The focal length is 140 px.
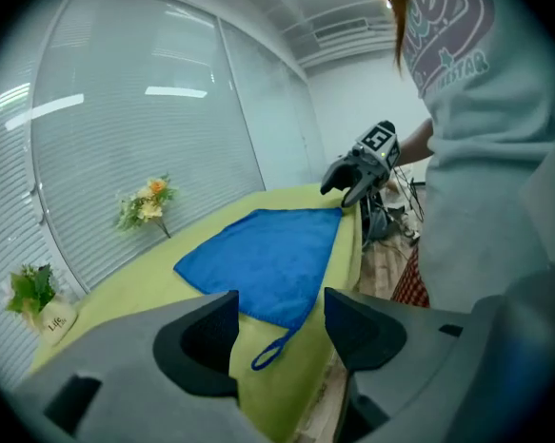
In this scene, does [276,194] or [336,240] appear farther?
[276,194]

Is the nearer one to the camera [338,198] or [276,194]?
[338,198]

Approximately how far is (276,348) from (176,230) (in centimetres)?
60.7

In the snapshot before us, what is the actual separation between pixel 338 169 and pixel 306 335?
33.0cm

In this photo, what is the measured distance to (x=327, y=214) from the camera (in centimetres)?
31.8

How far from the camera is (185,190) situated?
1.857ft

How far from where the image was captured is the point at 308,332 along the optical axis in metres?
0.110

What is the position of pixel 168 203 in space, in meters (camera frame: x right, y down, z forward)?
(-0.452, -0.072, 0.508)

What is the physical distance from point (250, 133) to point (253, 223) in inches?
31.98

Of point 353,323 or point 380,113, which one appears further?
point 380,113

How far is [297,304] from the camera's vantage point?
137 millimetres

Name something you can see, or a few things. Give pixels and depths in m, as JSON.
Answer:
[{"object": "towel", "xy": [263, 257], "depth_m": 0.233}]

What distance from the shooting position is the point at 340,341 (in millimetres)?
67

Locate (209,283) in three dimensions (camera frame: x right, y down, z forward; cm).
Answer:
(-10.2, 9.5, 19.6)

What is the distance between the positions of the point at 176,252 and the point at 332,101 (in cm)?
320.1

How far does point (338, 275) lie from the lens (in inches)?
6.36

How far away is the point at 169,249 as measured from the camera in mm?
374

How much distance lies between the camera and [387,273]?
93.2 cm
